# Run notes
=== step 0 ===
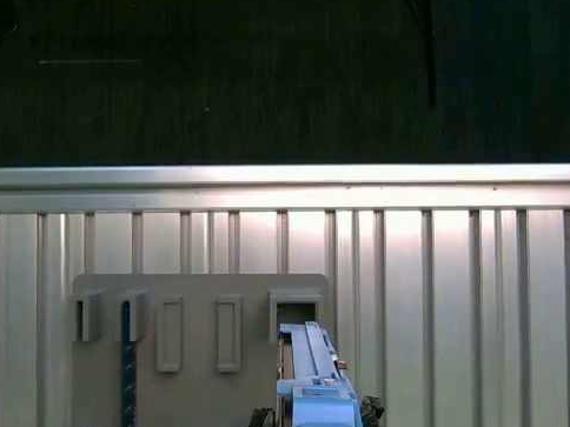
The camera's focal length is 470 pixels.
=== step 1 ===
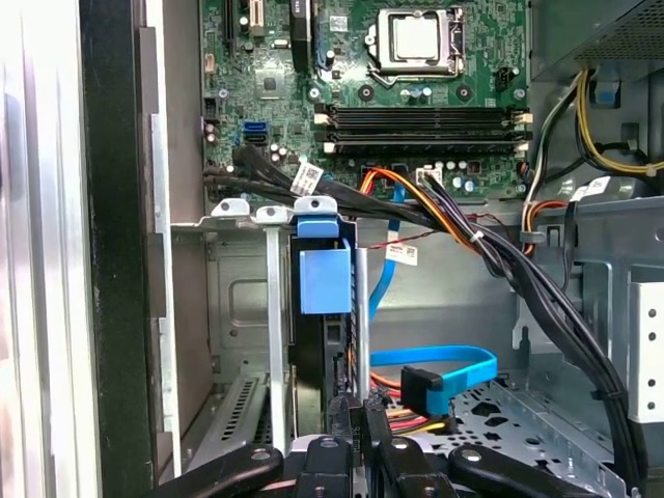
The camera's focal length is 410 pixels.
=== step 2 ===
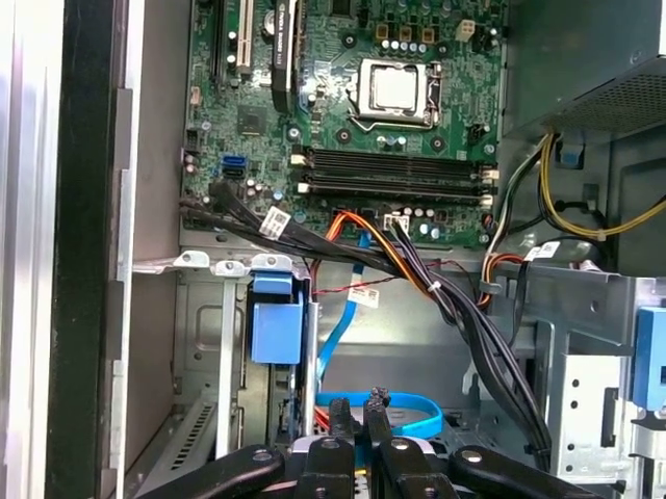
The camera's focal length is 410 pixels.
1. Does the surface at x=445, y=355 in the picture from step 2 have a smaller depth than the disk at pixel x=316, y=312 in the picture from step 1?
No.
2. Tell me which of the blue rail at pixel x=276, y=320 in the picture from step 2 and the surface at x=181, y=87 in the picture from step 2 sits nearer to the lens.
The blue rail at pixel x=276, y=320 in the picture from step 2.
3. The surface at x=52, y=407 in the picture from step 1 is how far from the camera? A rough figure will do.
322 millimeters.
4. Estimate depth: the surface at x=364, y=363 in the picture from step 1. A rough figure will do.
180 millimeters.
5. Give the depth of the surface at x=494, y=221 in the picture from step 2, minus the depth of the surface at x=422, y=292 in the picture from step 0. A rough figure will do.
-50 millimeters.
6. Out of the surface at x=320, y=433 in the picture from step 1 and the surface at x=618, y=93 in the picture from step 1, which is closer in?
The surface at x=320, y=433 in the picture from step 1.
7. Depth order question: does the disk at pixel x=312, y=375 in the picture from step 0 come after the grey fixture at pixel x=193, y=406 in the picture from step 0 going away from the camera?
No.
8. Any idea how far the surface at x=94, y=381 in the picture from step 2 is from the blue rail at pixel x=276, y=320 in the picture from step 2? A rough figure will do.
74 millimeters.
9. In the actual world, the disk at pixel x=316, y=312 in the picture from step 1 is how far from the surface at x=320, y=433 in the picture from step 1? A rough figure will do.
53 millimeters.
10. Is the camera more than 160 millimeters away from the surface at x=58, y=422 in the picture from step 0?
Yes.
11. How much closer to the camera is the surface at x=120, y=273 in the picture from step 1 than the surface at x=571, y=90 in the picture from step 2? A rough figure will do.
109 millimeters.
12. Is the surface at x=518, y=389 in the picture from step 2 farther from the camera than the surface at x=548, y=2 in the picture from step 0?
No.
